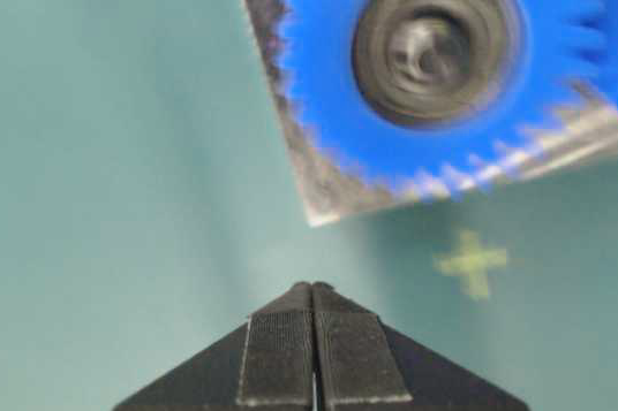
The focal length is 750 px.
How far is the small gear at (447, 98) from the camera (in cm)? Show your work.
Actual size ≈ 6.4 cm
Opposite edges: (288, 98), (581, 98)
Apparent size = 581 − 288 = 293 px
Depth = focal length × actual size ÷ apparent size = 750 × 6.4 ÷ 293 = 16.4 cm
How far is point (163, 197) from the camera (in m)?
0.258
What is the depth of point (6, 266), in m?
0.278
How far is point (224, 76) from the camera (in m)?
0.236
